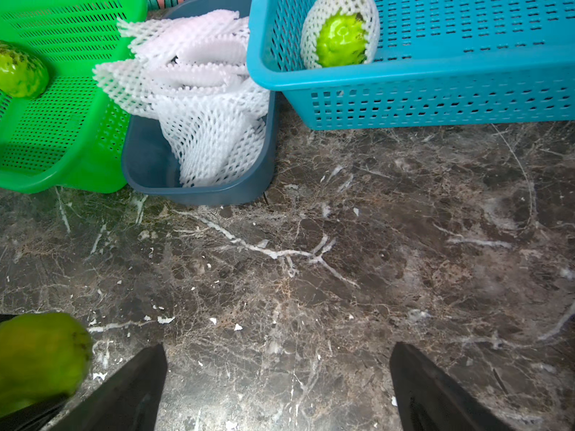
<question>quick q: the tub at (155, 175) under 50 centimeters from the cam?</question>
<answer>Yes</answer>
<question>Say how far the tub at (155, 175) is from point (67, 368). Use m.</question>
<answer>0.184 meters</answer>
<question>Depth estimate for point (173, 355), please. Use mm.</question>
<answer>243 millimeters</answer>
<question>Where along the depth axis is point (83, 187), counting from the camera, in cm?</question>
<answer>27.0 centimeters</answer>
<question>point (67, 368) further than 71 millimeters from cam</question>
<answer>Yes</answer>
